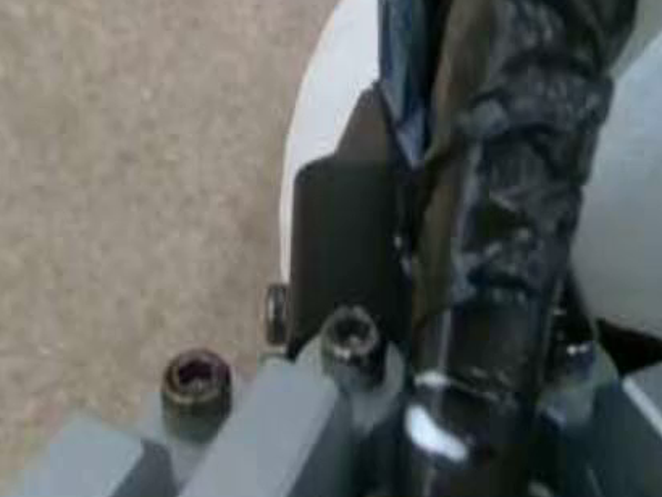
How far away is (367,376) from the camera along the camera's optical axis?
0.329 ft

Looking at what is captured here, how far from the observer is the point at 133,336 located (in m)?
0.385

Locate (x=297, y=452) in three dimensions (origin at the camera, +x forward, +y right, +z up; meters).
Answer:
(0.082, -0.003, -0.015)

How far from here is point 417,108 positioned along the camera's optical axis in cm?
11.3

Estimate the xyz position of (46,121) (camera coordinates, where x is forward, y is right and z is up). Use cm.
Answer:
(41.3, -15.0, 5.0)

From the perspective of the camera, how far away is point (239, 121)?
44.6 cm

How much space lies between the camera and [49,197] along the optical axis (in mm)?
398

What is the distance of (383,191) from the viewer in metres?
0.117

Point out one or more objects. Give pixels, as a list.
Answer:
- black bag liner (528, 52)

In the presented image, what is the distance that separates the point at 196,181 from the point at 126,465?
35.1 cm

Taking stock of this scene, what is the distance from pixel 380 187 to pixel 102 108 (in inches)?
13.30

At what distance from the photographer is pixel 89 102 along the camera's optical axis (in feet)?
1.390

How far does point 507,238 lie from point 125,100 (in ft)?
1.219

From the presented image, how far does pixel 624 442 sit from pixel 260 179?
1.166 ft

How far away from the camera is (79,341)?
0.377 m
